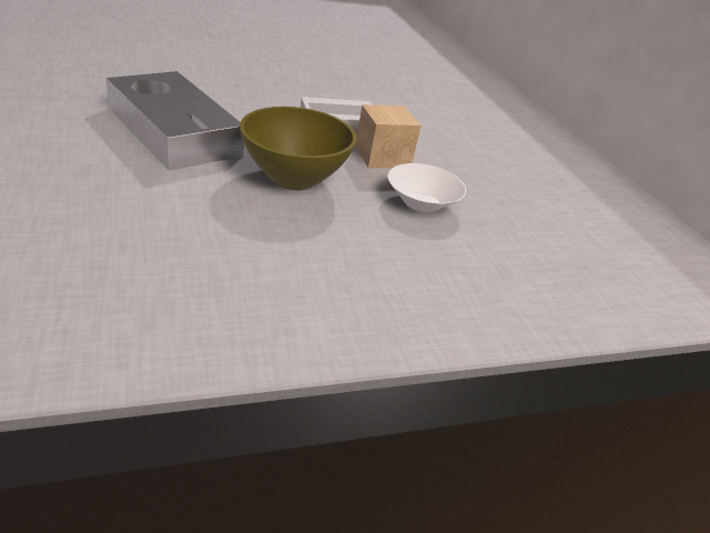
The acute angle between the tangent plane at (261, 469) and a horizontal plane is 90 degrees.
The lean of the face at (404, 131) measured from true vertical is 1 degree.
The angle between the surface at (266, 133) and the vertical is 30 degrees.
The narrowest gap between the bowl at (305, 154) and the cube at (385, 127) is 3.5 cm.
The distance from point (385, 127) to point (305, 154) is 9.2 cm.
